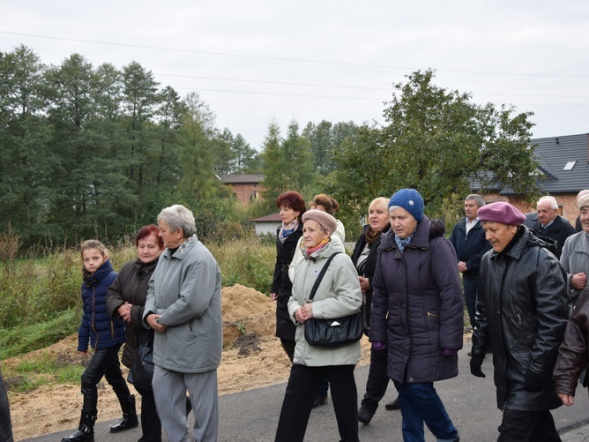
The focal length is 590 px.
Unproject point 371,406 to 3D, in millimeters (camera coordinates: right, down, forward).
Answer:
(731, 1753, 5614)

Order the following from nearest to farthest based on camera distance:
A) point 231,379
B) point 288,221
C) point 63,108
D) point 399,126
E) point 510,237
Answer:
point 510,237 → point 288,221 → point 231,379 → point 399,126 → point 63,108

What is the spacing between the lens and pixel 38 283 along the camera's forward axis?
423 inches

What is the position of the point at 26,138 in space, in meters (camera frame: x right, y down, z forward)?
(-20.32, -6.21, 45.00)

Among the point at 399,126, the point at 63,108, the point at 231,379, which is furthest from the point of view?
the point at 63,108

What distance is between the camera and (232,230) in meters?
16.7

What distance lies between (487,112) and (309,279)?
59.0 ft

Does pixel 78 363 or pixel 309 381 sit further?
pixel 78 363

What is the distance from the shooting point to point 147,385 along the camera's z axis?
4853 mm

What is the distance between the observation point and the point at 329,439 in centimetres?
522

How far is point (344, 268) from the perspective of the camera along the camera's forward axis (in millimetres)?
4713

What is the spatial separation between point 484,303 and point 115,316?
3120 mm

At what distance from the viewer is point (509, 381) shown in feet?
13.0

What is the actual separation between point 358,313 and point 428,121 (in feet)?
55.4

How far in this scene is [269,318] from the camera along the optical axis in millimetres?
9885

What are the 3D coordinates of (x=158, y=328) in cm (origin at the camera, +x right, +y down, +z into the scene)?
(-104, 83, 456)

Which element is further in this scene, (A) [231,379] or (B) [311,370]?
(A) [231,379]

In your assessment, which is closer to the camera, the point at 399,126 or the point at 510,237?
the point at 510,237

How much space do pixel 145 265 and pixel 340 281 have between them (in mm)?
1759

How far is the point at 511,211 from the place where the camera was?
410 cm

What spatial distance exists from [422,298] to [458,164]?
48.4ft

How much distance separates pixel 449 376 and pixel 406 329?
455 millimetres

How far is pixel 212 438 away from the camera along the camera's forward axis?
4.64 meters
